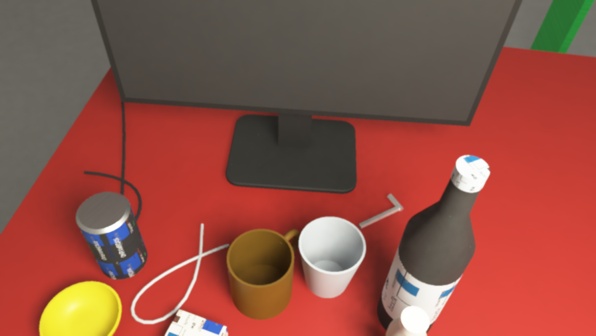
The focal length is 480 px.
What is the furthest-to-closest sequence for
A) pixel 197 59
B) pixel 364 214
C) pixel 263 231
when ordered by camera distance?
1. pixel 364 214
2. pixel 197 59
3. pixel 263 231

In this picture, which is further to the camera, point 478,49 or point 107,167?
point 107,167

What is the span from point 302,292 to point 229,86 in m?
0.326

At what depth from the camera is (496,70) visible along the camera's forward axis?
1.039 metres

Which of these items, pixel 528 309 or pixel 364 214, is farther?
pixel 364 214

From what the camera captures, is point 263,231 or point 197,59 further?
point 197,59

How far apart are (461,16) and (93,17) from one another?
2275 millimetres

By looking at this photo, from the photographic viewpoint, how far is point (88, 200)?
2.025 feet

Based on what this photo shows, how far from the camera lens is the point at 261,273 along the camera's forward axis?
2.266ft

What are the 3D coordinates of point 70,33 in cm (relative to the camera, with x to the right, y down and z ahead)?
(-110.3, -65.1, 234.9)

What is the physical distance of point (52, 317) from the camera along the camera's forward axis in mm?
621

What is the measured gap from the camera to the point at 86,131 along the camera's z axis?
86.8 centimetres

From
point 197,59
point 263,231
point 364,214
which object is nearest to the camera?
point 263,231

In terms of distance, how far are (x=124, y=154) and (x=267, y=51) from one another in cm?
32.2

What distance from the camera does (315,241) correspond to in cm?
67.4

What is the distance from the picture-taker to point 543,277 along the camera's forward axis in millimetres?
708

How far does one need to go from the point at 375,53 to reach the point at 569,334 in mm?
464

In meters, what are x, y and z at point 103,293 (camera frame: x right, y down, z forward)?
(-0.260, 0.166, 0.646)

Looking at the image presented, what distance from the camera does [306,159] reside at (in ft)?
2.727

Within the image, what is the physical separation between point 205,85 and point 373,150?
318mm

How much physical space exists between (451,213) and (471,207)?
19mm

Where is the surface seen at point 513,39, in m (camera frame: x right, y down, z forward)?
(1.104, -0.658, 2.473)

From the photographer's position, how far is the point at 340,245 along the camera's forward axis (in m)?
0.681
